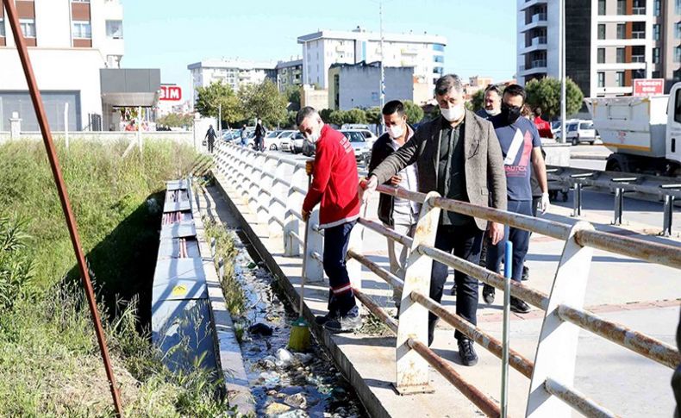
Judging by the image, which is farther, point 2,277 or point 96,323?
point 2,277

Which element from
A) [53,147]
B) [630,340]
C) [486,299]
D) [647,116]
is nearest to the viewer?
[630,340]

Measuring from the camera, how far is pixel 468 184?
5.30 m

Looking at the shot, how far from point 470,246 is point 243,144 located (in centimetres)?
4624

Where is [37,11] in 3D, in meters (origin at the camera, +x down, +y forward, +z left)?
(-13.32, 54.47, 20.44)

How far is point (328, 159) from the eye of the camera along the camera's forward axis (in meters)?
6.23

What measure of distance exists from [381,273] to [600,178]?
1136 cm

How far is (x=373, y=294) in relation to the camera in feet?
25.3

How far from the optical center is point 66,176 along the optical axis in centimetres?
2078

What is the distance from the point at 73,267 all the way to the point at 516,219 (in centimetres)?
1515

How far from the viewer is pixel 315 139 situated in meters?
6.43

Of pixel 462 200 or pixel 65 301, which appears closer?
pixel 462 200

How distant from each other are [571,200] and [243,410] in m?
15.9

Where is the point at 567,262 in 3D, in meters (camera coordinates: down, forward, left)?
(0.21, 3.15, -0.89)

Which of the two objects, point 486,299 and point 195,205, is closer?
point 486,299

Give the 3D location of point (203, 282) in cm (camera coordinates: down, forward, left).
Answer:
(75, 827, 140)

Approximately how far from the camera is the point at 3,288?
8102 millimetres

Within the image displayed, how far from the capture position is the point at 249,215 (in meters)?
14.7

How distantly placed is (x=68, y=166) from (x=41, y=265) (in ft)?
18.0

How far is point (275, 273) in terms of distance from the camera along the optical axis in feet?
31.6

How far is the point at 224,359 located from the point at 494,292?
283 cm

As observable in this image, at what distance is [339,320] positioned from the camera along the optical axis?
6.25 meters

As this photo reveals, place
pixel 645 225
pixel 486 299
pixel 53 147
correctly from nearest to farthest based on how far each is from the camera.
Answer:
1. pixel 53 147
2. pixel 486 299
3. pixel 645 225
